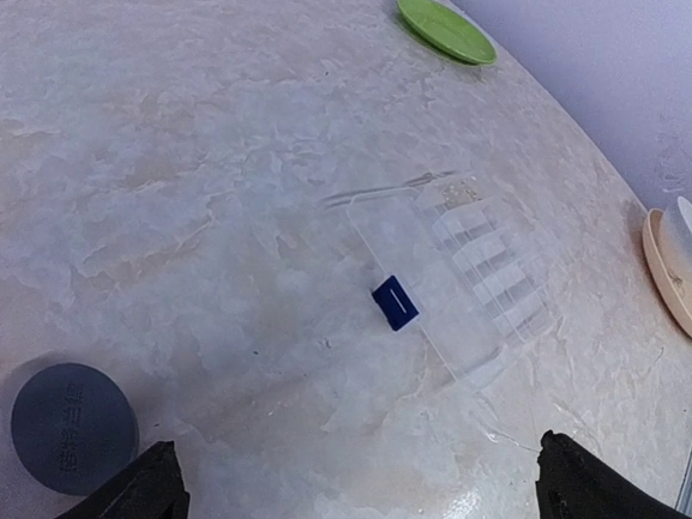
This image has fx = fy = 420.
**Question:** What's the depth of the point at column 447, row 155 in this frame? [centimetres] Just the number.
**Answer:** 34.2

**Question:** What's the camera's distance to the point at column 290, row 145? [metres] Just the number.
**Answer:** 0.271

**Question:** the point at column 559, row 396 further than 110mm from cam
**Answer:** Yes.

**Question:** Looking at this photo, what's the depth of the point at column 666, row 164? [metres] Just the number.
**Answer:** 0.530

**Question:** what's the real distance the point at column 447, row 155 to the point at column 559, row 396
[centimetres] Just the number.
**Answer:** 21.0

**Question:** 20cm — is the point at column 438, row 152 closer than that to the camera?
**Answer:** No.

